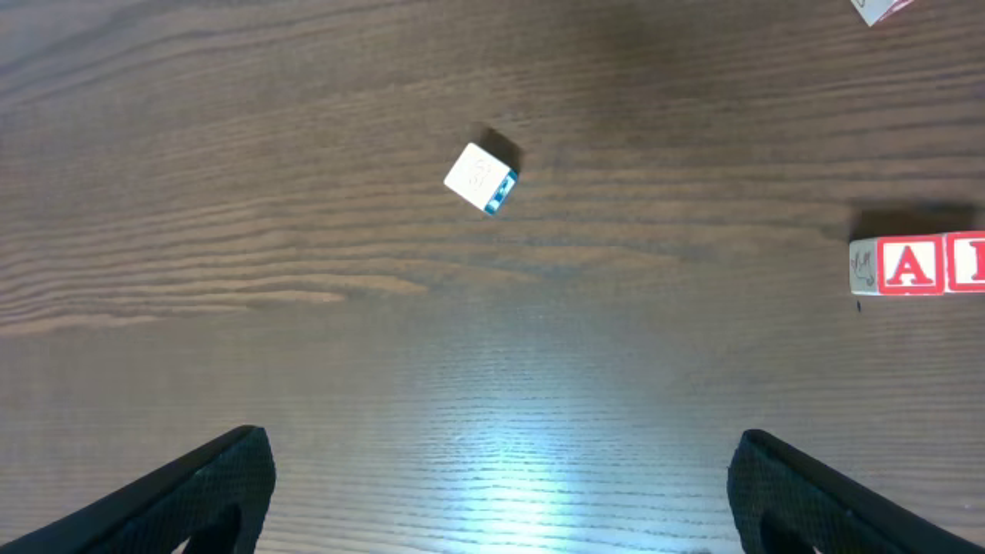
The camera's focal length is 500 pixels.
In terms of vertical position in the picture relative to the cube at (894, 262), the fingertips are further down.
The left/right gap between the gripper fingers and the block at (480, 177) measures 9 millimeters to the left.
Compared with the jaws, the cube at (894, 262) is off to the right.
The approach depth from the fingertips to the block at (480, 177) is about 222 millimeters.
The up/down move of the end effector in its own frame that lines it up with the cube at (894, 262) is 30 millimeters down.
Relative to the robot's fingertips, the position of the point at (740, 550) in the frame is lower.
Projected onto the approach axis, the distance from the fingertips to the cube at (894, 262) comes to 158 millimeters.
